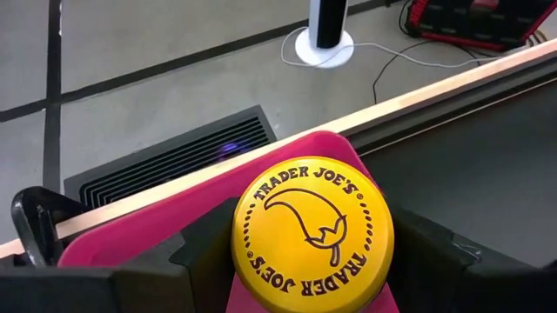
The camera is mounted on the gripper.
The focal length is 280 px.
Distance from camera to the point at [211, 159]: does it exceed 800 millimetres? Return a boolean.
false
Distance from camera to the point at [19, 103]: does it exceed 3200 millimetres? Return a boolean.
false
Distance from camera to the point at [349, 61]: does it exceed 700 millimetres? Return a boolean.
true
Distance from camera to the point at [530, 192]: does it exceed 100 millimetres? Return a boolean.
true
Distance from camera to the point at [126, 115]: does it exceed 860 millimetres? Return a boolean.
true
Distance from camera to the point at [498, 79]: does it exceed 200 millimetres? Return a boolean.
true
